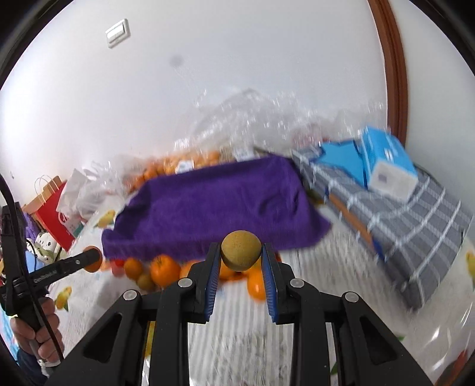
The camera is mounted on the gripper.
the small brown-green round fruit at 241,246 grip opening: 1 inch
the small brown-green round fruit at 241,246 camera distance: 4 inches
